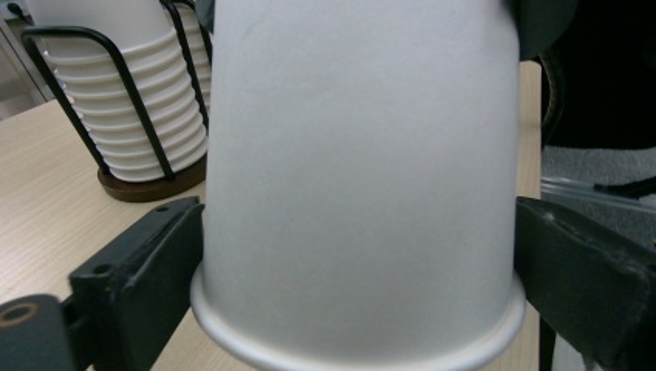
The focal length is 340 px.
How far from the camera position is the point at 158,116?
9.64 inches

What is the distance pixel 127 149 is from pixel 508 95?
262 millimetres

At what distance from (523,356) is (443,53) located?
0.164 metres

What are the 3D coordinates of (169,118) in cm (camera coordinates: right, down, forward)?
(-12.0, -5.1, 25.2)

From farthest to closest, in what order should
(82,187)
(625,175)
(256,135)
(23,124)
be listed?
1. (625,175)
2. (23,124)
3. (82,187)
4. (256,135)

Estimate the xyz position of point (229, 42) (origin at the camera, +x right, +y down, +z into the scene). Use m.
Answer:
(-0.019, -0.028, 0.065)

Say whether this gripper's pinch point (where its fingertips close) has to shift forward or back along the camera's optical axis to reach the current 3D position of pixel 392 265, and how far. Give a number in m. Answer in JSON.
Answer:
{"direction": "back", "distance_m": 0.054}

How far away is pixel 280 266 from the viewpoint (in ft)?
0.205

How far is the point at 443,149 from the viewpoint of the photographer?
0.059m

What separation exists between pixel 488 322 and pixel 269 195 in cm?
5.2

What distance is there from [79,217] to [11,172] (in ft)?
0.415

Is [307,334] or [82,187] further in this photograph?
[82,187]

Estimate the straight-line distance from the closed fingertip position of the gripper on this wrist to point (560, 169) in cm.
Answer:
124.2

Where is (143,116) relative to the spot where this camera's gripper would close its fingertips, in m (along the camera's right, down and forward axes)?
(-0.138, -0.056, 0.118)

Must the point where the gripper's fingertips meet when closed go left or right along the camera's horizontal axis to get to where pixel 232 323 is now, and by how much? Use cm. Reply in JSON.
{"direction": "left", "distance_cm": 2.9}

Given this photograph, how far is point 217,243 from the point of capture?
71mm

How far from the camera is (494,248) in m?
0.069

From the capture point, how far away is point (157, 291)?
6.8 cm

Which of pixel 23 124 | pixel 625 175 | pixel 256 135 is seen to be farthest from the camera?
pixel 625 175

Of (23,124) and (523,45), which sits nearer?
(523,45)

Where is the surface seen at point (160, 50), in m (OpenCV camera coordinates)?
(-0.117, -0.094, 0.232)

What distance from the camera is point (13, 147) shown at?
35.5 cm

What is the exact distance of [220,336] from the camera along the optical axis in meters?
0.070

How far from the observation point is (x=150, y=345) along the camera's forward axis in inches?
2.63

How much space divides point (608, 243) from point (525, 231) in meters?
0.018

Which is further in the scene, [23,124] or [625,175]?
[625,175]
